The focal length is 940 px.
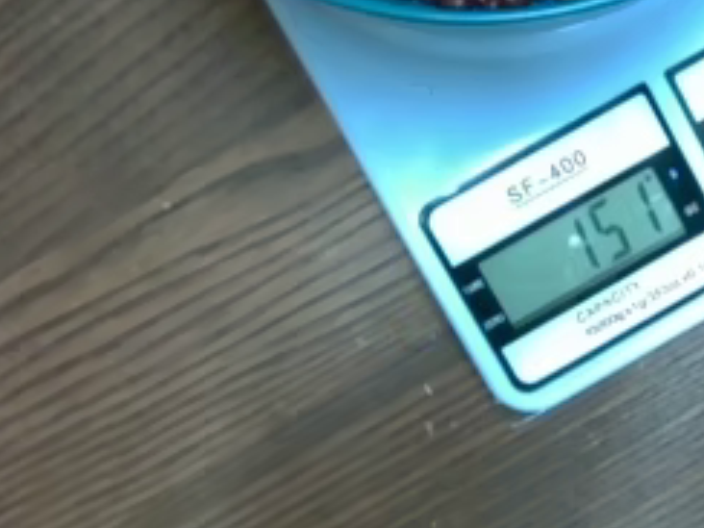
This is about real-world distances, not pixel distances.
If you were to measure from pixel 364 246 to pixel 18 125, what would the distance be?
9.9 cm

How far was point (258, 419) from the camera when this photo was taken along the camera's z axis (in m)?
0.269

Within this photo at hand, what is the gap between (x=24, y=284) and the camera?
11.11 inches

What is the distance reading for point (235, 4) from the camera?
0.275m

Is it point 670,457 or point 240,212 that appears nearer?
point 670,457

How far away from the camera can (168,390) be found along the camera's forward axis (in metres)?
0.274

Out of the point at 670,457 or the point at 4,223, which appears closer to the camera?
the point at 670,457

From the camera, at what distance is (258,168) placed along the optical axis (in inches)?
10.69

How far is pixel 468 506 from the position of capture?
0.257 meters

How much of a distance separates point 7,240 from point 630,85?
6.83 inches

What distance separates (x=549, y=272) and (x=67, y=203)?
13.3 centimetres

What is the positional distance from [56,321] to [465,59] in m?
0.133

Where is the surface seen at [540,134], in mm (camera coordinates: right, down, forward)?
(48, -33, 237)

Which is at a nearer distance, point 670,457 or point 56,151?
point 670,457

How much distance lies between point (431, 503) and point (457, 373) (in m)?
0.037

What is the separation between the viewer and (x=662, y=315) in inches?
9.24

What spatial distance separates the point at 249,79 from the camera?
0.273 meters

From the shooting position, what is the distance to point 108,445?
27.6cm

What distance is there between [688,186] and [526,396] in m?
0.069

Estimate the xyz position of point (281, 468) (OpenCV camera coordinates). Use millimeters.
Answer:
(-18, 57, 267)

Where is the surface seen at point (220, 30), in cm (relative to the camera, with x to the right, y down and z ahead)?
(-3.4, -6.3, 27.5)
